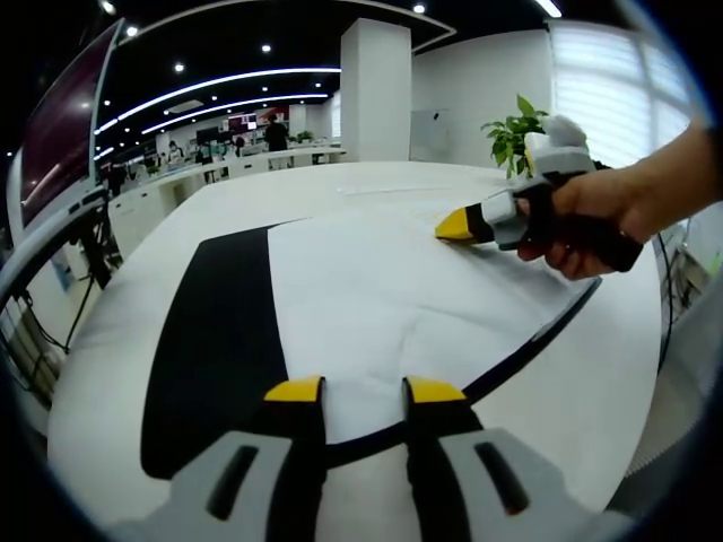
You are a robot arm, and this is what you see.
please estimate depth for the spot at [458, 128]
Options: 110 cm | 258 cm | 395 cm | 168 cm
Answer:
258 cm
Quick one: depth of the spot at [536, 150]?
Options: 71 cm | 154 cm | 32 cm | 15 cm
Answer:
15 cm
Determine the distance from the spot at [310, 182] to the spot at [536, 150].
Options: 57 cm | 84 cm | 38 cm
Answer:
57 cm
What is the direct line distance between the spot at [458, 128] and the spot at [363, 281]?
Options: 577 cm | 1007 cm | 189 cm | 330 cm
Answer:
330 cm
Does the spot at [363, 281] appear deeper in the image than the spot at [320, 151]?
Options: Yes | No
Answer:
No
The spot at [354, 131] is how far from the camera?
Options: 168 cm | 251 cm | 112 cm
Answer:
251 cm
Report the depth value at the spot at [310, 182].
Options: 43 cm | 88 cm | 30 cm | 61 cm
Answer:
61 cm
